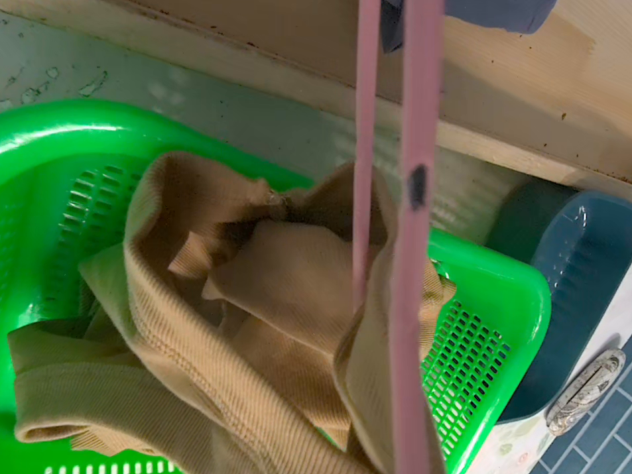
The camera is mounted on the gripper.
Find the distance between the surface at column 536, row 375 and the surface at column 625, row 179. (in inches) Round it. Around 9 in.
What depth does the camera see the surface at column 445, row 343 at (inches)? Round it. Around 16 in.
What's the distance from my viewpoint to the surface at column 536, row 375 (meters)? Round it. Around 0.48 m.
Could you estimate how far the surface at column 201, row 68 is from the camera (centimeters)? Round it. Around 23 cm.
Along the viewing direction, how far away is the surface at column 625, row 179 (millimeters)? Around 439 mm.
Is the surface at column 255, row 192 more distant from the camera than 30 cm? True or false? False.
